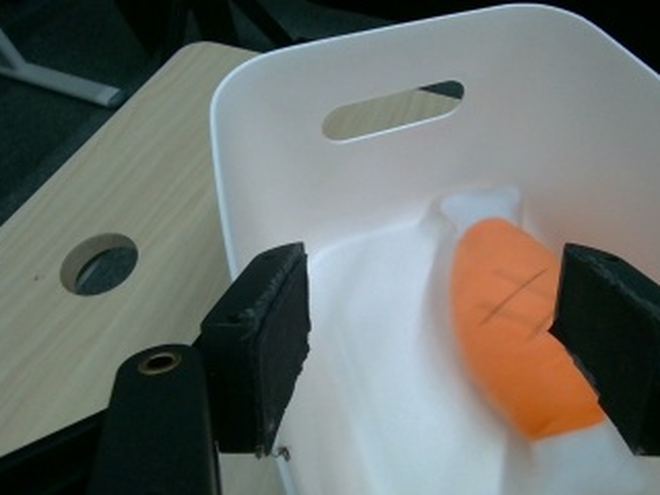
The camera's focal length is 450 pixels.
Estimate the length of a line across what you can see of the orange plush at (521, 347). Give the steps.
True size ≈ 12.7 cm
Opposite edges: (483, 219), (548, 436)
Size in the image = √((548 - 483)² + (436 - 219)²) = 227 px
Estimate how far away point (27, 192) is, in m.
1.145
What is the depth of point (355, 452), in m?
0.240
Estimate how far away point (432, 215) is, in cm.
31.2
